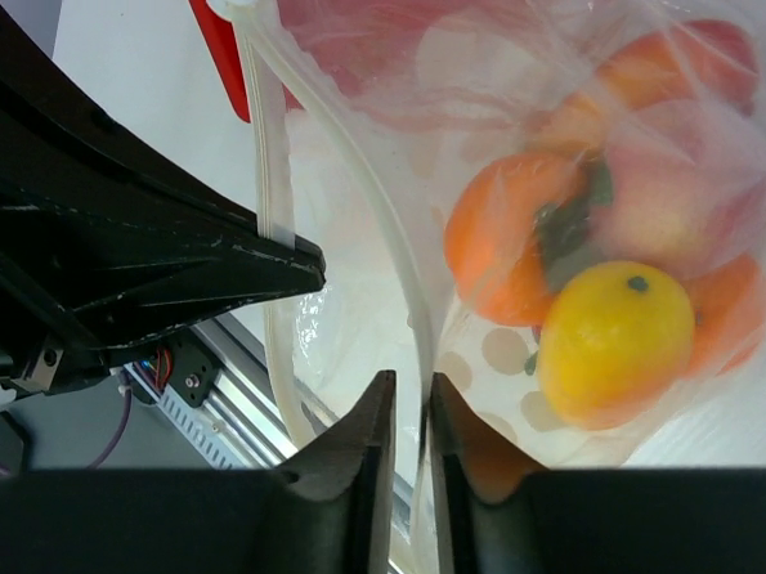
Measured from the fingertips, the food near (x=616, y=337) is 11.7 centimeters away.
